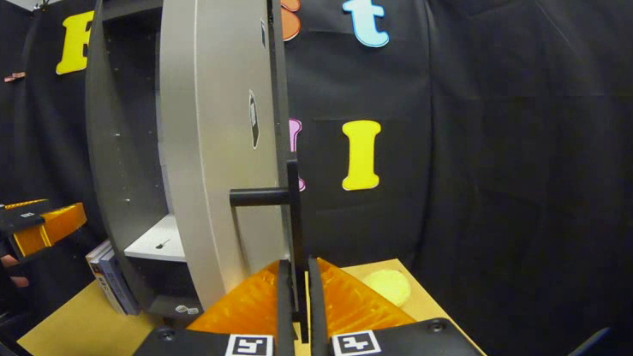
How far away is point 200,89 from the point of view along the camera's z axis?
10.5 centimetres

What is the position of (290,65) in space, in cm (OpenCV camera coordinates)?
(-9.6, -49.8, 98.7)

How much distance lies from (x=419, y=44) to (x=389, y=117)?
46.6 cm

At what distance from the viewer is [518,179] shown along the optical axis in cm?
74.1

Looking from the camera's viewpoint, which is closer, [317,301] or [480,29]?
[317,301]

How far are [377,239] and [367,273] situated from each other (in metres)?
0.351

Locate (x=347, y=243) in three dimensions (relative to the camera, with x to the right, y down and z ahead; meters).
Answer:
(0.146, 0.348, 1.241)

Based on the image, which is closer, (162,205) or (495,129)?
(162,205)

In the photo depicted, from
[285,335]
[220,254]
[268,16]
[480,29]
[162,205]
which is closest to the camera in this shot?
[285,335]

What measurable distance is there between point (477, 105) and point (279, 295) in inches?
42.71

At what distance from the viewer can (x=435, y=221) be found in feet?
4.018

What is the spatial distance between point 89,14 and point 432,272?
1901mm

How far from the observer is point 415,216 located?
129.4 cm

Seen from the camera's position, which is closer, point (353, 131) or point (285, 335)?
point (285, 335)

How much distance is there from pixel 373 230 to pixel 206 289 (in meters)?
1.203

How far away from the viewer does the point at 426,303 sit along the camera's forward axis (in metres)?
0.696

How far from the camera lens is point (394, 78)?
112.3 cm

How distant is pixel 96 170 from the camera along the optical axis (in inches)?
14.29

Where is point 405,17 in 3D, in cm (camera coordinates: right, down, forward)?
(46.8, -86.8, 108.4)

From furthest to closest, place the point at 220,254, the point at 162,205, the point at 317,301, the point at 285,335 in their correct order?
the point at 162,205, the point at 220,254, the point at 317,301, the point at 285,335

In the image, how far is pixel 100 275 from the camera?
52.6 cm

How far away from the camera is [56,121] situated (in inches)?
22.61

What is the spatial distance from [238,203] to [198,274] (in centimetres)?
4.9
